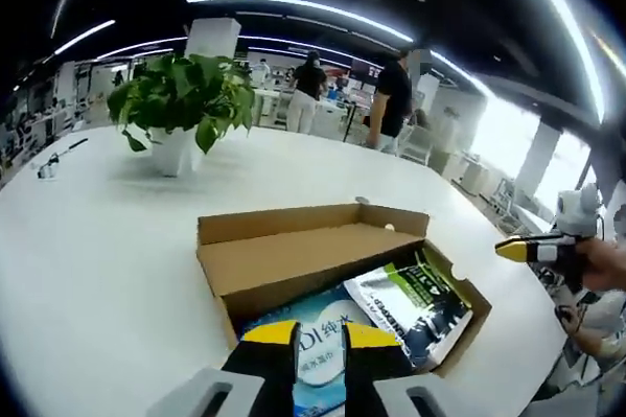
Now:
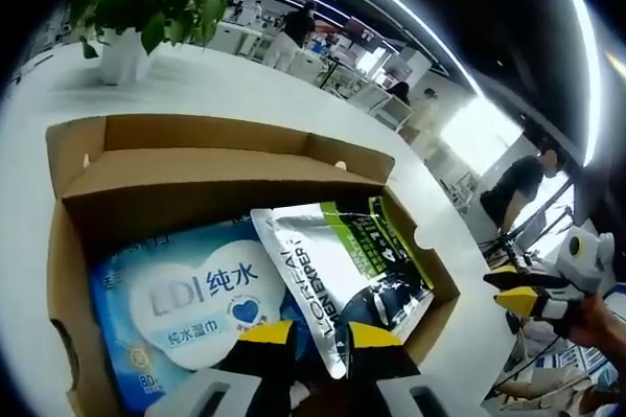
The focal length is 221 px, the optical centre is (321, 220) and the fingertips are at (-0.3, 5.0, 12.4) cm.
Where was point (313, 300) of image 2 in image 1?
[389, 329]
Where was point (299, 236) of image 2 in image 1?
[375, 292]
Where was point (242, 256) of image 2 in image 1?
[342, 310]
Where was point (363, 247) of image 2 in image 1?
[415, 289]
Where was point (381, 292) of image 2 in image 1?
[432, 317]
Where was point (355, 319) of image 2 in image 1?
[416, 336]
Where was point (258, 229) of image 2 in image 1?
[351, 293]
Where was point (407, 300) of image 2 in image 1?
[451, 319]
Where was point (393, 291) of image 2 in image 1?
[440, 314]
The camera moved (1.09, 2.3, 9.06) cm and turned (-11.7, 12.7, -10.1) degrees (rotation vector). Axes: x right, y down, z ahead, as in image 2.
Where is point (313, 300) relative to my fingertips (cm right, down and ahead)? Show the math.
In image 1: (389, 329)
Lens distortion: too large to triangulate
Estimated depth ≈ 12.7 cm
Right of the camera ≈ -0.5 cm
Down from the camera ≈ 4.8 cm
Offset = (right, down, depth) - fingertips = (-0.5, 4.8, 12.7) - (-0.3, 5.0, 12.4) = (-0.2, -0.2, 0.3) cm
Is that point where the fingertips would close? yes
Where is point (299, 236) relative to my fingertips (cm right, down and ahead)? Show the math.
In image 1: (375, 292)
Lens distortion: too large to triangulate
Estimated depth ≈ 15.0 cm
Right of the camera = (x - centre x) * depth / focal length = (299 - 321) * 15.0 / 221 = -1.5 cm
Down from the camera = (y - centre y) * depth / focal length = (236 - 220) * 15.0 / 221 = 1.1 cm
Offset = (right, down, depth) - fingertips = (-1.5, 1.1, 15.0) - (-0.3, 5.0, 12.4) = (-1.2, -3.9, 2.6) cm
Is that point where the fingertips would close? no
